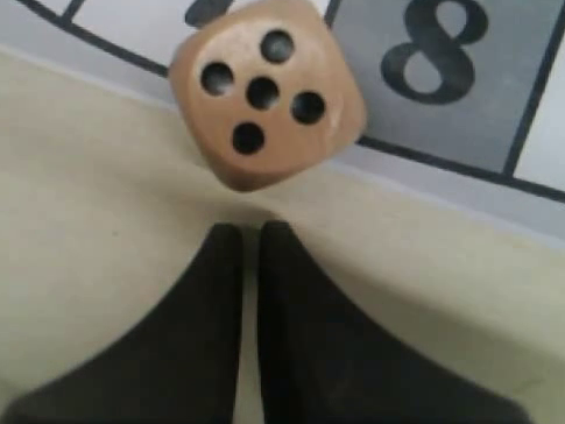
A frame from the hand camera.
Distance of the die at (268, 96) from the lens in m? Tell me briefly.
=> In this image, the depth of the die at (268, 96) is roughly 0.099 m.
Work out how far the board at (470, 35) is from the camera's viewpoint. (in m) Tell me briefly.
=> The board at (470, 35) is at a depth of 0.121 m.
Please work out how wide the die at (268, 96) is. (in m) Tell me briefly.
=> The estimated width of the die at (268, 96) is 0.029 m.
